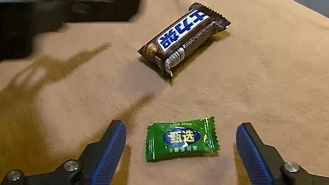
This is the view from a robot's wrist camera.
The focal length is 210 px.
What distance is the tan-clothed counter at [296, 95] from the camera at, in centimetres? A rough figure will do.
roughly 14 cm
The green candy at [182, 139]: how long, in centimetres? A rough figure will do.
roughly 5 cm
